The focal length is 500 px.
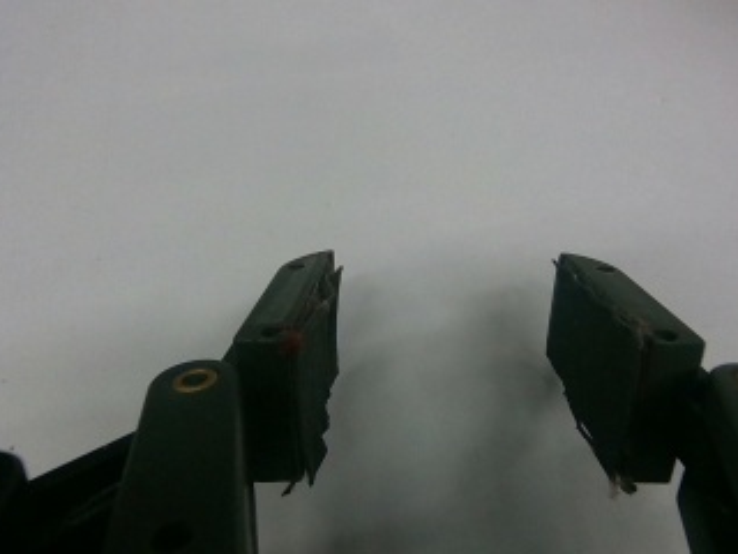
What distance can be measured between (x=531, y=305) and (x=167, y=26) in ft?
0.573

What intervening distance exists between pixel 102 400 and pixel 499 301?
95mm

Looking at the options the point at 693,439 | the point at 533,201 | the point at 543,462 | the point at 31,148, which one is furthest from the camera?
the point at 31,148

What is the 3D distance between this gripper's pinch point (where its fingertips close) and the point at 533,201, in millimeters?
45

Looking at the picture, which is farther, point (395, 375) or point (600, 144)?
point (600, 144)

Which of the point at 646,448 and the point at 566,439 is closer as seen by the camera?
the point at 646,448

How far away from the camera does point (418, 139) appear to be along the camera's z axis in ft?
0.494

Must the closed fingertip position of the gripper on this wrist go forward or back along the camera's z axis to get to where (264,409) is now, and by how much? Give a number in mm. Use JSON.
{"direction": "back", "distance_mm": 41}

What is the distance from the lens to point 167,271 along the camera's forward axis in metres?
0.134

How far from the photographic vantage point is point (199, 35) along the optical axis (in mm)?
191

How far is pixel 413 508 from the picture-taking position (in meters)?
0.099

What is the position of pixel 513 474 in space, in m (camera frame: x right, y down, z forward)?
(0.029, 0.040, 0.100)

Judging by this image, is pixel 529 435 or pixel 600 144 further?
pixel 600 144

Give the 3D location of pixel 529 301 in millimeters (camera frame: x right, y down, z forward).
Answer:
(39, 6, 120)

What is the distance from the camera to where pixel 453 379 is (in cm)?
11.1

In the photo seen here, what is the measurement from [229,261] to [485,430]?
0.252 ft

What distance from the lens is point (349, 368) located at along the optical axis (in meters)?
0.116

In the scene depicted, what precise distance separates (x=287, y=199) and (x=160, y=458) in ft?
0.323

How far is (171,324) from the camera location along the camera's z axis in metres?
0.126

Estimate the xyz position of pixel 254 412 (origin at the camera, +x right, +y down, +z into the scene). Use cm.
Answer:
(-1.6, 1.9, 7.2)

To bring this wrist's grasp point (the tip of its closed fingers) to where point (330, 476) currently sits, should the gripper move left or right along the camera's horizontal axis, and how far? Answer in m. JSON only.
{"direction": "left", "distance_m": 0.024}

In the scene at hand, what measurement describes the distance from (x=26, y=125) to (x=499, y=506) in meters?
0.185

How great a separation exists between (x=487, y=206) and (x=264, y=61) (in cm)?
10.0

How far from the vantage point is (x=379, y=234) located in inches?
5.25

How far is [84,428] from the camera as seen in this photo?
115 mm

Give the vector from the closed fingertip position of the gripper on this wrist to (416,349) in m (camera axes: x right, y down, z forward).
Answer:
(-0.005, 0.009, 0.003)

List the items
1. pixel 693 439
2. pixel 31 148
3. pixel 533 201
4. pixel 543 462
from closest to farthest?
1. pixel 693 439
2. pixel 543 462
3. pixel 533 201
4. pixel 31 148
